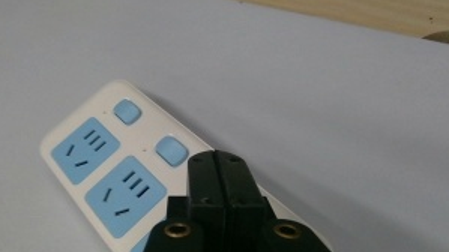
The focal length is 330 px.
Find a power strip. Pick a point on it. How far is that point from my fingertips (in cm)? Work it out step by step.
Where the fingertips would meet: at (205, 171), depth ≈ 11.2 cm
Power strip: at (117, 150), depth ≈ 18.0 cm
Ahead = object depth - fingertip depth = 18.0 - 11.2 = 6.8 cm
Right of the fingertips ≈ -4.3 cm
Down from the fingertips ≈ -0.8 cm
Straight-line distance = √(ahead² + right² + down²) = √(6.8² + (-4.3)² + (-0.8)²) = 8.1 cm
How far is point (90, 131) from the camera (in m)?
0.19
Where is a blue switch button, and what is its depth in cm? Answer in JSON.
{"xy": [171, 149], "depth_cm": 17.0}
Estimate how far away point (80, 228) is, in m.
0.20
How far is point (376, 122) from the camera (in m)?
0.18
